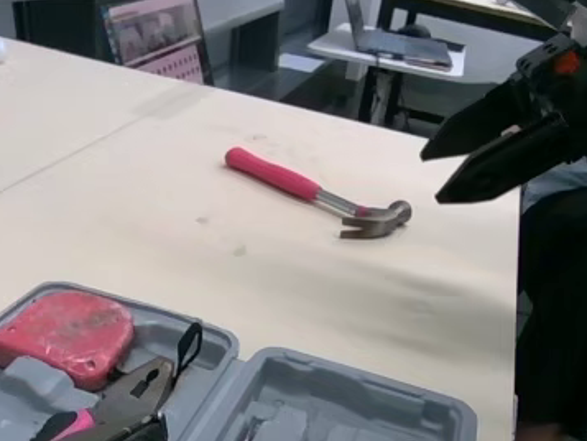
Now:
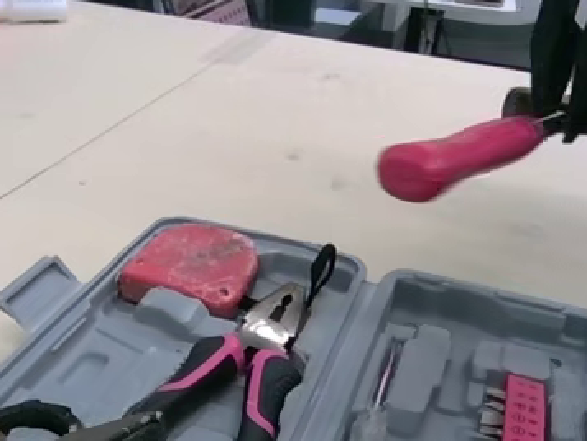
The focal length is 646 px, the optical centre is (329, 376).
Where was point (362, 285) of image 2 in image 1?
[231, 362]
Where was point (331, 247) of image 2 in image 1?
[198, 325]
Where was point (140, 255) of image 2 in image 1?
[13, 322]
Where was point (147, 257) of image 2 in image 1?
[19, 324]
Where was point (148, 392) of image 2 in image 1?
out of view
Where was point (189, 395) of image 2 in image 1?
out of view
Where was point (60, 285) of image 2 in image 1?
out of view
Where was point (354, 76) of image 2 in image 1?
[280, 139]
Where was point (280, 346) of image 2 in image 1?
hidden
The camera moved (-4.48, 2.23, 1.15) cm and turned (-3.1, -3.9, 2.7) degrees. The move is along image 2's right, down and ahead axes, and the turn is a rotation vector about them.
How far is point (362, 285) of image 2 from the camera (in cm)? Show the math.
In image 1: (231, 362)
Lens distortion: small
Corrected for the turn = (231, 362) rotated by (3.1, 3.9, -2.7) degrees = (274, 331)
Disparity in x = 274 - 362 = -88 px
Pixels from centre = 274 - 329 = -55 px
Depth = (focal length * move right - pixels from centre * move ahead) / disparity = (646 * (-4.48) - (-55) * 1.15) / (-88) = (-2894.08 - (-63.25)) / (-88) = -2830.83 / (-88) = 32.2 cm
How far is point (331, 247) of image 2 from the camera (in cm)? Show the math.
In image 1: (198, 325)
Lens distortion: small
Corrected for the turn = (198, 325) rotated by (3.1, 3.9, -2.7) degrees = (240, 296)
Disparity in x = 240 - 331 = -91 px
Pixels from centre = 240 - 329 = -89 px
Depth = (focal length * move right - pixels from centre * move ahead) / disparity = (646 * (-4.48) - (-89) * 1.15) / (-91) = (-2894.08 - (-102.35)) / (-91) = -2791.73 / (-91) = 30.7 cm
